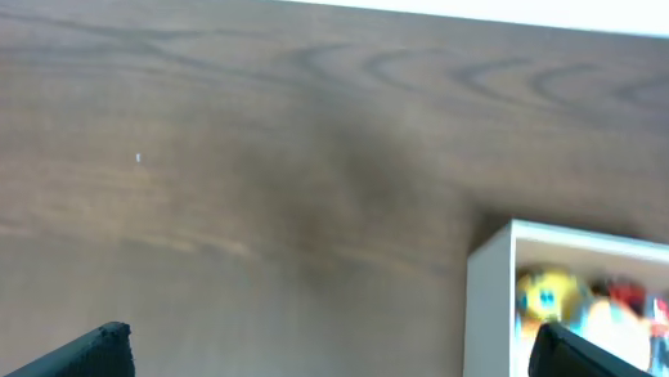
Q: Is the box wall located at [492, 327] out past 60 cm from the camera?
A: No.
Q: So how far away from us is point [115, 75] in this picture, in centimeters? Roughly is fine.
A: Maybe 48 cm.
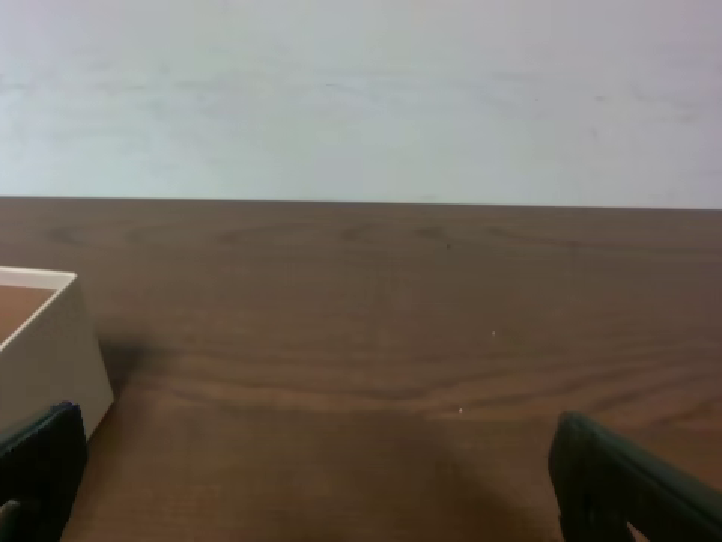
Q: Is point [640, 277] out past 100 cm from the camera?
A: No.
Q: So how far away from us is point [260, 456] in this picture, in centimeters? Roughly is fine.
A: Maybe 29 cm.
